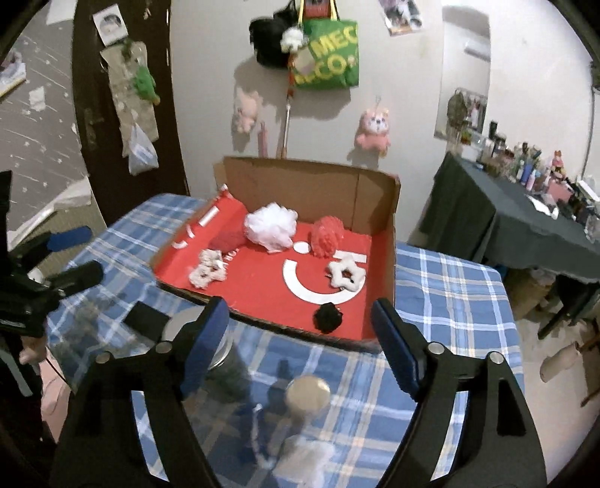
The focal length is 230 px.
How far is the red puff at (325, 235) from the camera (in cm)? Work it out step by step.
True span ≈ 7.8 cm
Edge pixels: (317, 256), (334, 217)
Apparent span = √((334 - 317)² + (256 - 217)²) = 43 px
Distance from the camera = focal length × true span / apparent span = 230 × 7.8 / 43 = 41.7 cm
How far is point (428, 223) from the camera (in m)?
1.25
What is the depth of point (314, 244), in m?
0.40
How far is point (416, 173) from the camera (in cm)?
117.4
